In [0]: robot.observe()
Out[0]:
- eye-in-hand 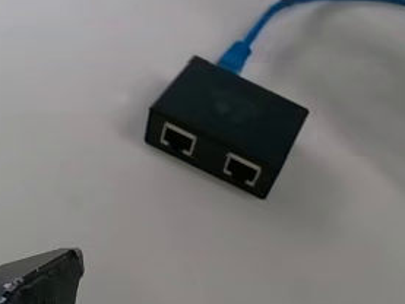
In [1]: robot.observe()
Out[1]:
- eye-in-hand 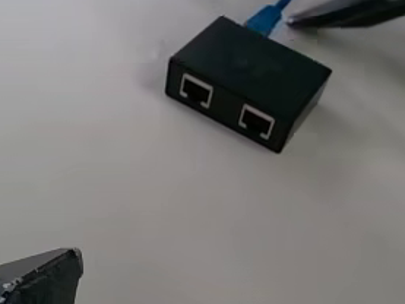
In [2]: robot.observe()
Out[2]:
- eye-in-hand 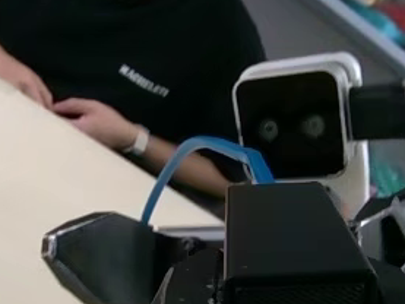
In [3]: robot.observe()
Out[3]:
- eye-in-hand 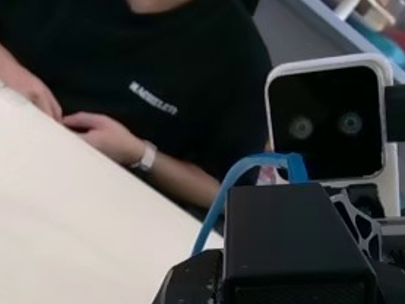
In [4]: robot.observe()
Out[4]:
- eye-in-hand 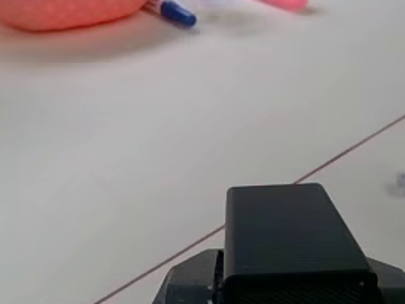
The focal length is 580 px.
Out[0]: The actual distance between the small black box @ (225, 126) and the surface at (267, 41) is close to 8.5 centimetres.
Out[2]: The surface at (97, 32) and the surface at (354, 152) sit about 74.6 centimetres from each other.
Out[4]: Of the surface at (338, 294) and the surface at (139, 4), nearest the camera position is the surface at (338, 294).
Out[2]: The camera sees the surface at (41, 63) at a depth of 90.0 centimetres.
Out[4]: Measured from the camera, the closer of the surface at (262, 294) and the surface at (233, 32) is the surface at (262, 294).
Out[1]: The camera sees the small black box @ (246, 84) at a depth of 22.3 centimetres.
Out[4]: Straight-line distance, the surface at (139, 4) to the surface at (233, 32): 6.8 centimetres.
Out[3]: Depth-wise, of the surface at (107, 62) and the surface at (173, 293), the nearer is the surface at (173, 293).
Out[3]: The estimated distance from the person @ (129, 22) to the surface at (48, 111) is 19.1 centimetres.
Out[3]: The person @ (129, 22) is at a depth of 90.7 centimetres.
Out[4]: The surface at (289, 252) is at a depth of 7.5 centimetres.
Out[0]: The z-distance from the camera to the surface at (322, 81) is 27.8 centimetres.
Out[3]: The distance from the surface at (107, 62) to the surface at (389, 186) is 75.0 centimetres.
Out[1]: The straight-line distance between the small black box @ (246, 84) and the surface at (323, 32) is 8.0 centimetres.
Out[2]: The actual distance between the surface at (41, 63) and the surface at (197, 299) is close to 87.3 centimetres.
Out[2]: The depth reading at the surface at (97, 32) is 90.1 centimetres.
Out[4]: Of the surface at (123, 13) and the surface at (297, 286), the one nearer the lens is the surface at (297, 286).
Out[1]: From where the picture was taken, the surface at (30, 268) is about 8.3 centimetres away.
